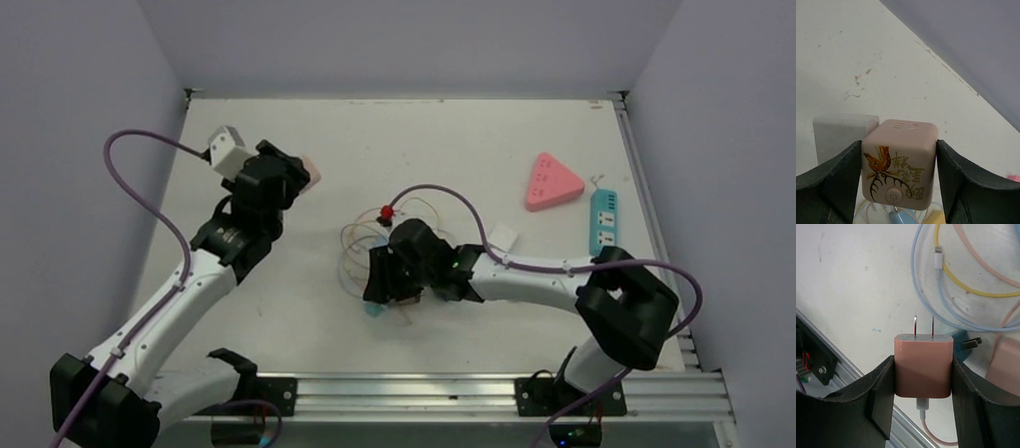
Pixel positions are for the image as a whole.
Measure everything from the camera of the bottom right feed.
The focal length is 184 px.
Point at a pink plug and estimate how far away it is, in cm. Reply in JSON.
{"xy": [923, 364], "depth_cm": 12.5}
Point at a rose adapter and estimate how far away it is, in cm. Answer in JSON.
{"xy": [1019, 366], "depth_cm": 14.2}
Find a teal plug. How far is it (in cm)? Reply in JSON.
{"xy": [966, 343], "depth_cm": 17.7}
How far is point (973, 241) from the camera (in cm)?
16.1
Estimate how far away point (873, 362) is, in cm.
26.8
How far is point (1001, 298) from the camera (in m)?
0.161
